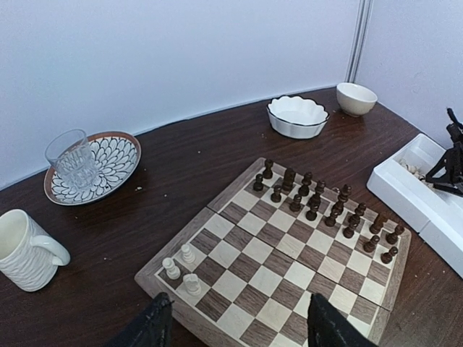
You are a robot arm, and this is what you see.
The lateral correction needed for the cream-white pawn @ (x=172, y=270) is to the left.
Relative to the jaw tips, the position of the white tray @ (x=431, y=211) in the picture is higher.
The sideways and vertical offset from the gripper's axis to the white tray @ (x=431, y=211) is 31.7 centimeters right and 9.0 centimeters down.
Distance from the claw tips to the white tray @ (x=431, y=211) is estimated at 38.9 centimeters.
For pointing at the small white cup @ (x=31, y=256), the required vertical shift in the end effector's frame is down.
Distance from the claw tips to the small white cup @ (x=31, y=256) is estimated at 31.3 centimeters.
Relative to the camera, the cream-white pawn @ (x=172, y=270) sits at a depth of 26.1 centimeters.
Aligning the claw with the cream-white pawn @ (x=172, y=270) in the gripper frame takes 7.8 centimeters left and 11.5 centimeters down.
